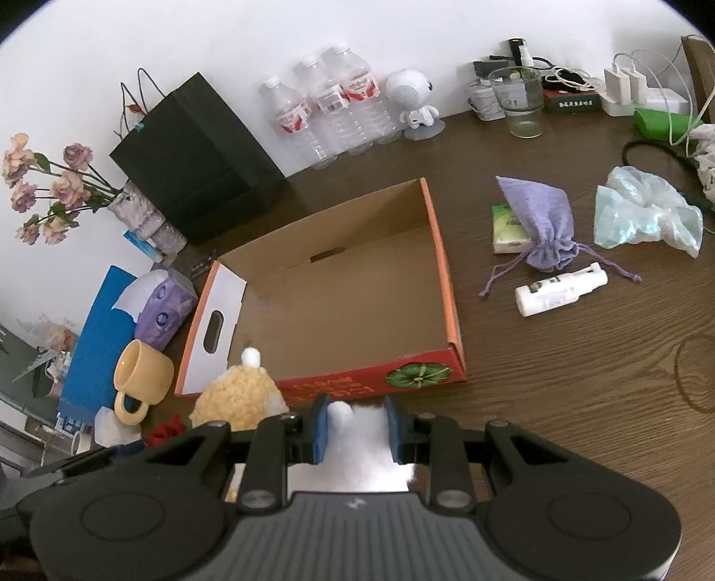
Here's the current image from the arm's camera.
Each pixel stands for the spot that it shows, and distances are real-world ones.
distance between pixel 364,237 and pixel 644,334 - 360 mm
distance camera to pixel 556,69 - 407 mm
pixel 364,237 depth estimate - 441 mm
